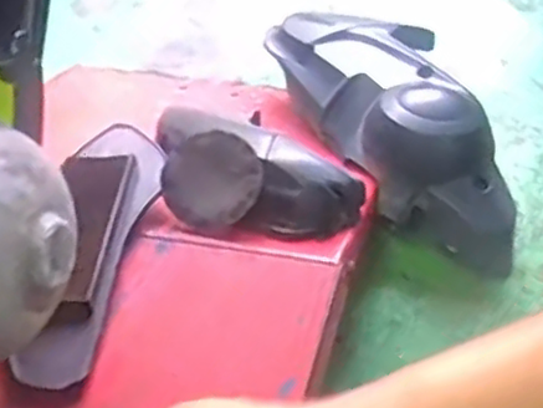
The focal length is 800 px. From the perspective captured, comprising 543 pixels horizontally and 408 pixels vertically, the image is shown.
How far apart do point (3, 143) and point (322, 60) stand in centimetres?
67.6

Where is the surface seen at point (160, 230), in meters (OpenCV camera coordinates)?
(-0.123, 0.030, 0.931)

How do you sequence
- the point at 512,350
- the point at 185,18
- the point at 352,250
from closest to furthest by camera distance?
the point at 512,350
the point at 352,250
the point at 185,18

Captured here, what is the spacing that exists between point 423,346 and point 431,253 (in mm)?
134

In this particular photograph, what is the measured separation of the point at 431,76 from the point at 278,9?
1.463 feet

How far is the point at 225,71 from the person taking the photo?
134.3 cm

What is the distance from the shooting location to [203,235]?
0.915 meters

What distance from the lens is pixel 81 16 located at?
159.4cm

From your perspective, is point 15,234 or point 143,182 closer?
point 15,234

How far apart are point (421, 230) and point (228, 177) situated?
26.3 centimetres

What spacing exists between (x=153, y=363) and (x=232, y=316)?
0.091 metres

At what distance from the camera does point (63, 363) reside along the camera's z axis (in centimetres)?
80.6

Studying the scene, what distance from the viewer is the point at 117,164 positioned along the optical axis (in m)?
0.975

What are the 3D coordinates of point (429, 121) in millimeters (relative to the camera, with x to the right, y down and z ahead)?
(202, -105, 995)

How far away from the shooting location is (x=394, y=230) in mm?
1016

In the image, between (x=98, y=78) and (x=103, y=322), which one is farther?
(x=98, y=78)

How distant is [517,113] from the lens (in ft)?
3.848

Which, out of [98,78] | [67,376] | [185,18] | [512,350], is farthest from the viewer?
[185,18]

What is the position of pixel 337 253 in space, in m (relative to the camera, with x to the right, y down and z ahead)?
(0.075, 0.054, 0.880)

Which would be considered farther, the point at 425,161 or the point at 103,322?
the point at 425,161

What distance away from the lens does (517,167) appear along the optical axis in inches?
44.26

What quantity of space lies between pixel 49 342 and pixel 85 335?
35 millimetres

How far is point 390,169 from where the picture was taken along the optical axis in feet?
3.280
